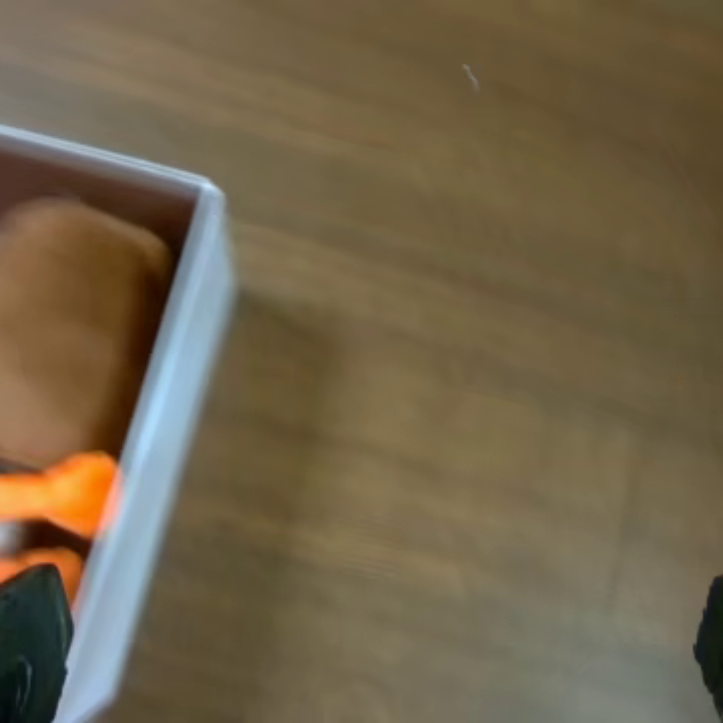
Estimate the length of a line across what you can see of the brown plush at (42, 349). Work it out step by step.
Real span: about 9.6 cm
Edge pixels: (7, 459), (88, 207)
Span in the image = sqrt((88 - 7)^2 + (459 - 207)^2) = 265 px
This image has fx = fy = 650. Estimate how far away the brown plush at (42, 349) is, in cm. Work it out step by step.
Distance from the camera = focal length * real span / span in the image = 650 * 9.6 / 265 = 23.5 cm
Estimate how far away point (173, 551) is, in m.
0.284
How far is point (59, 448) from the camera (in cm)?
22.9
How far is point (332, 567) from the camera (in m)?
0.293
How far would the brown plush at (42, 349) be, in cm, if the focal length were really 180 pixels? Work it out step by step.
Distance from the camera = focal length * real span / span in the image = 180 * 9.6 / 265 = 6.5 cm
